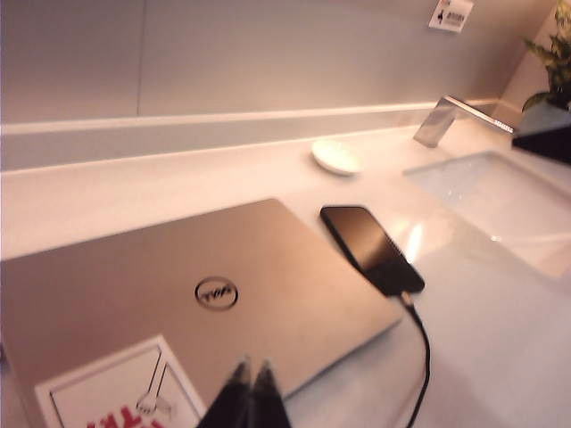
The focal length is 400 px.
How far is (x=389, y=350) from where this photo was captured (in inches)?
16.08

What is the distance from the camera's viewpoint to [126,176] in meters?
0.524

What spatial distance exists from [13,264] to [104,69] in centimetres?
25.3

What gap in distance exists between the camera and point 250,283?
0.401 metres

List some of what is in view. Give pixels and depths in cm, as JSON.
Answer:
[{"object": "closed silver laptop", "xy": [179, 295], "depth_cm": 36.6}, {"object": "thin black phone", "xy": [372, 249], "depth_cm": 52.2}]

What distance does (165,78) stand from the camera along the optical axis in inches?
21.06

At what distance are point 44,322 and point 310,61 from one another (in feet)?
1.791

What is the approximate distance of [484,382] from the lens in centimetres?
41.0

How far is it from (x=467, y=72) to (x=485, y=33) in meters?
0.099

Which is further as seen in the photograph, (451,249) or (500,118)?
(500,118)

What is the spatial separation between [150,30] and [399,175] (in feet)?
1.581

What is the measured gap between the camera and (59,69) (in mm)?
448

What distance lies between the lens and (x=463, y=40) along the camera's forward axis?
36.78 inches

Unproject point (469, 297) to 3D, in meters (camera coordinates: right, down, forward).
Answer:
(0.224, 0.105, 0.516)

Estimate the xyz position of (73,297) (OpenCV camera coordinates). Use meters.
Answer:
(-0.181, 0.068, 0.335)

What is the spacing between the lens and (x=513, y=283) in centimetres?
56.8

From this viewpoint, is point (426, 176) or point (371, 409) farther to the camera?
point (426, 176)

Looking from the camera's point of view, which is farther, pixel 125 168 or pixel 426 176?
pixel 426 176
